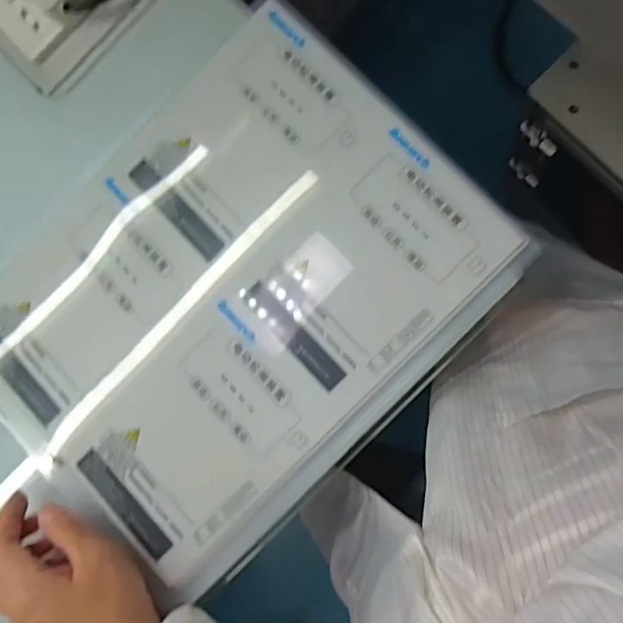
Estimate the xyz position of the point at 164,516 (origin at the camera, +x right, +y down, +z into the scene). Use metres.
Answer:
(-0.105, 0.153, 0.426)

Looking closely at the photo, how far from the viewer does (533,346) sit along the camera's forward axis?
1.318 ft

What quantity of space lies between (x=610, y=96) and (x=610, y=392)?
18.20 inches

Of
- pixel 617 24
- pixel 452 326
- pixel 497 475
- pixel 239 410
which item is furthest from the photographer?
pixel 617 24

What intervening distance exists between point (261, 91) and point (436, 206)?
163mm

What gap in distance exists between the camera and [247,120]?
0.416 metres

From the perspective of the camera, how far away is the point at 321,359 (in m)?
0.394

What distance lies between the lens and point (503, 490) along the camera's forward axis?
0.980 feet

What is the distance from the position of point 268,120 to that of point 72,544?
335 mm

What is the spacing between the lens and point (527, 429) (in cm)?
32.5

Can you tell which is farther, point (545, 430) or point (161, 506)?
point (161, 506)

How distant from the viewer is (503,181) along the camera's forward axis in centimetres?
100.4

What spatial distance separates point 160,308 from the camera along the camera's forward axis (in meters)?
0.428

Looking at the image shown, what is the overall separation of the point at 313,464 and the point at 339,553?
0.603ft

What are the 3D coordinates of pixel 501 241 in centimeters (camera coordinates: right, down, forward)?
(13.6, -5.0, 36.0)

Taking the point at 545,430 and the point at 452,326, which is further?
the point at 452,326

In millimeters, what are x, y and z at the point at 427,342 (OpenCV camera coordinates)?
(85, 23, 375)

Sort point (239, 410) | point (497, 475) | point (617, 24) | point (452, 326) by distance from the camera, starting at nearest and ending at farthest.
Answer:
point (497, 475), point (452, 326), point (239, 410), point (617, 24)

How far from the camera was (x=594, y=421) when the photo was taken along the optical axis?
1.013ft

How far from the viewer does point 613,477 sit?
0.848 ft

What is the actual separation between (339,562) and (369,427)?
0.700 ft

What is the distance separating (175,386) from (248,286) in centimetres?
9.3

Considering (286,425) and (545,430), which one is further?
(286,425)
